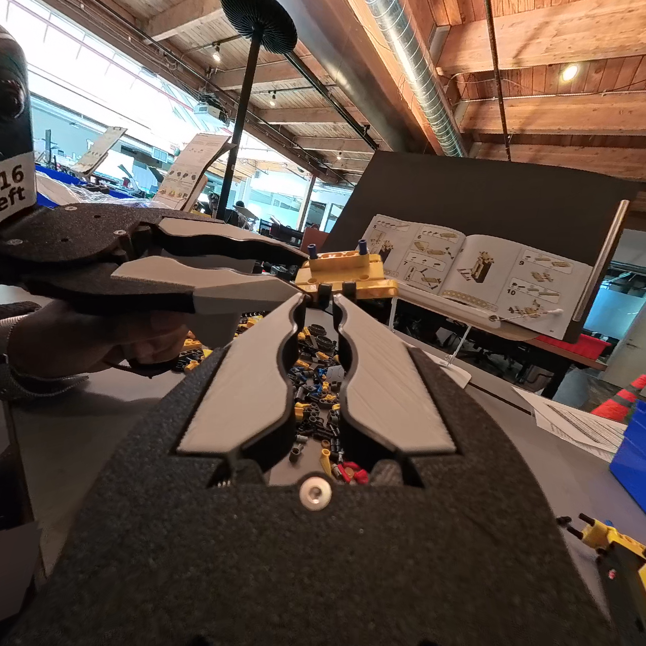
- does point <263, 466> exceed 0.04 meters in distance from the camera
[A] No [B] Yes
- B
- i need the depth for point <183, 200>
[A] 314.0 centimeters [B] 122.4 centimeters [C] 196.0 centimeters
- B
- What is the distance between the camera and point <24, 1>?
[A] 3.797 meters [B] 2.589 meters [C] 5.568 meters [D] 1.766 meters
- A
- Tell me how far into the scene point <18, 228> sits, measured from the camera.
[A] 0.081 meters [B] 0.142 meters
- B
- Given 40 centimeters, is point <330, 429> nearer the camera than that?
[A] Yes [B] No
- A
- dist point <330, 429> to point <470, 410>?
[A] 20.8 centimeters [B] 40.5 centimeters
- A
